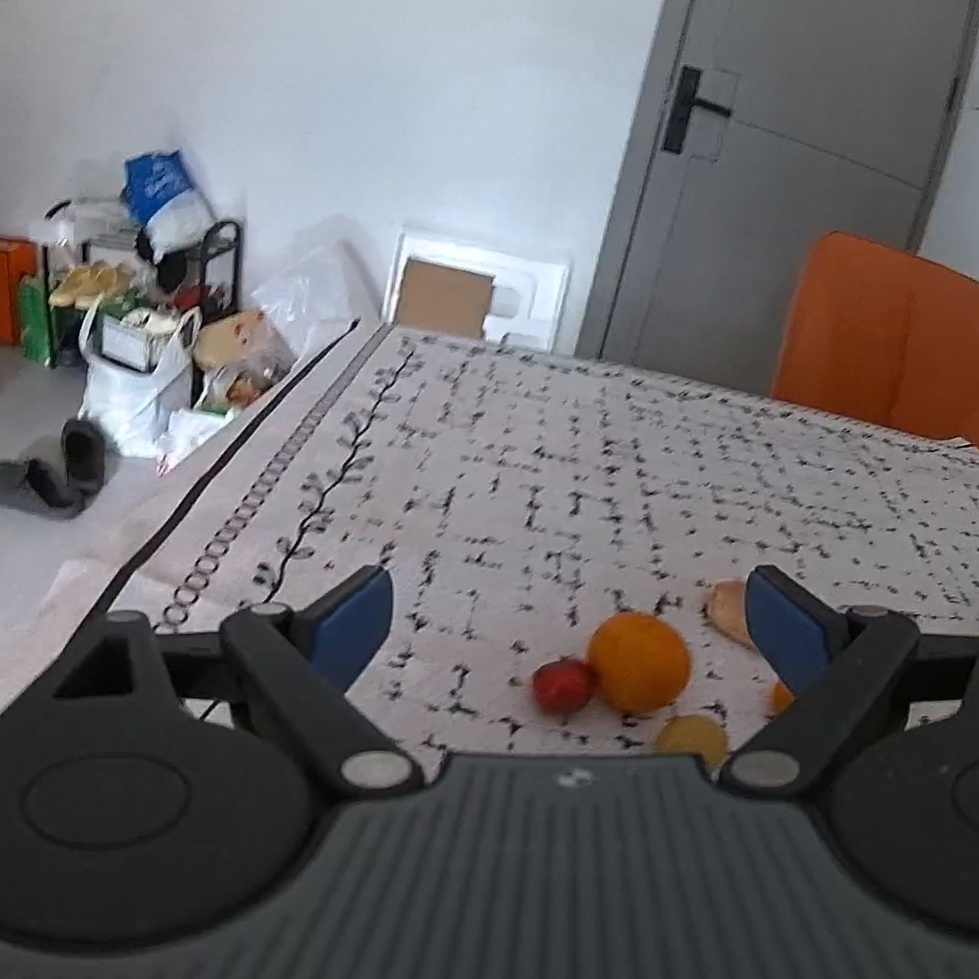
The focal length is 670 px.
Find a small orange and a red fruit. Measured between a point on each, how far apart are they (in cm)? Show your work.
Small orange: pixel (640, 662), depth: about 23.6 cm
Red fruit: pixel (561, 686), depth: about 23.0 cm
Difference in the image plane: about 3.0 cm
Depth difference = 23.6 - 23.0 = 0.6 cm
Total distance = sqrt(difference in the image plane^2 + depth difference^2) = sqrt(3.0^2 + 0.6^2) = 3.1 cm
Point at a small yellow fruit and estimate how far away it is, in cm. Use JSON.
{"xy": [685, 734], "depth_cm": 21.8}
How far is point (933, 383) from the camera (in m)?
0.860
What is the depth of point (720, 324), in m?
1.795
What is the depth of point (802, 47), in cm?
145.9
